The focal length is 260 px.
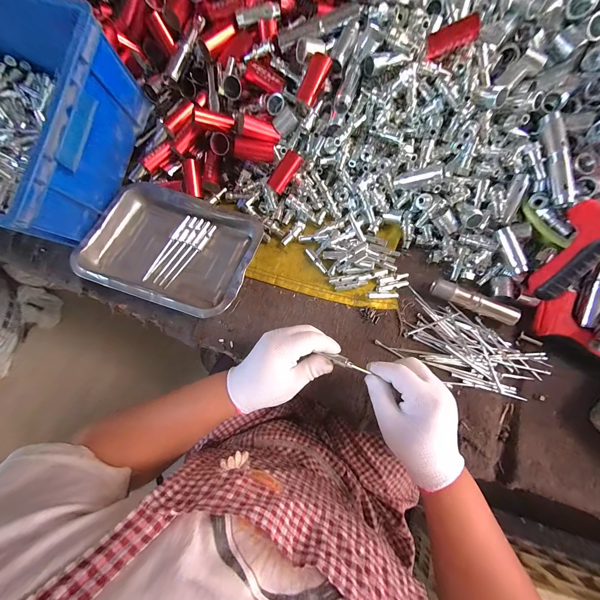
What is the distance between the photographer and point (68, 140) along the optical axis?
0.362m

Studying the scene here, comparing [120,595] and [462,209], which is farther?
[462,209]

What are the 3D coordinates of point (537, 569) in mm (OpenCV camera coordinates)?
(447, 509, 499)

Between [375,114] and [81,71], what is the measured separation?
41.9cm

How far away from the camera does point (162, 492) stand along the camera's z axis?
241 millimetres

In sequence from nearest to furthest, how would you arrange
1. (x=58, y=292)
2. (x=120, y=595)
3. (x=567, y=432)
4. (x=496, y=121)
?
(x=120, y=595), (x=567, y=432), (x=496, y=121), (x=58, y=292)

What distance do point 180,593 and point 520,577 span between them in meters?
0.308

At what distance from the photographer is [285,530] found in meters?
0.223

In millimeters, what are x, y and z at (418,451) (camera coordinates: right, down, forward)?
(115, 147, 256)

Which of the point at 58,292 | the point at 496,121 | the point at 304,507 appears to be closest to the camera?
the point at 304,507

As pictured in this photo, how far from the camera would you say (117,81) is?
0.421 m

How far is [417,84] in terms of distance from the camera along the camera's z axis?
15.61 inches

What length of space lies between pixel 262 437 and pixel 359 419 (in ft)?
0.555

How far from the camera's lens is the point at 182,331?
41.6cm

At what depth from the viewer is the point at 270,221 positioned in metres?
0.459

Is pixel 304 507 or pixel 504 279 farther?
pixel 504 279

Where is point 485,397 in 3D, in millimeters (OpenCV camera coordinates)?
(263, 139, 376)

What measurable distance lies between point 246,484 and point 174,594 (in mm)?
98

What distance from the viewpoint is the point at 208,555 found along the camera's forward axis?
199 millimetres

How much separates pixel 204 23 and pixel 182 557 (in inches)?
30.23

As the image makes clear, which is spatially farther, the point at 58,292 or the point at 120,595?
the point at 58,292

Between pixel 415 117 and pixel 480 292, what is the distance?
29.7cm

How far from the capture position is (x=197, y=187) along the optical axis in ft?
1.561
